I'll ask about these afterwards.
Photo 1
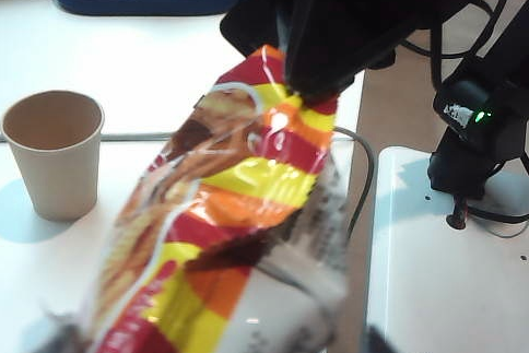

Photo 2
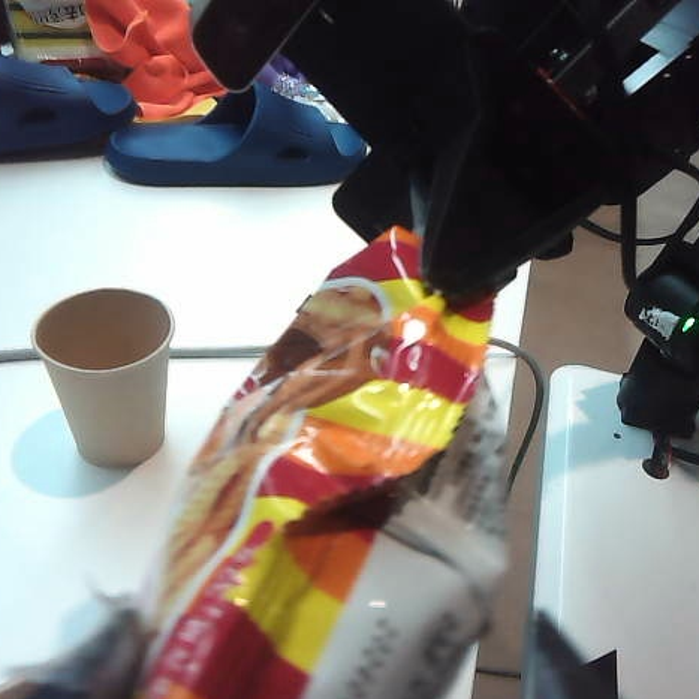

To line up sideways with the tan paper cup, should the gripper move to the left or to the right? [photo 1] left
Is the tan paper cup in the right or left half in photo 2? left
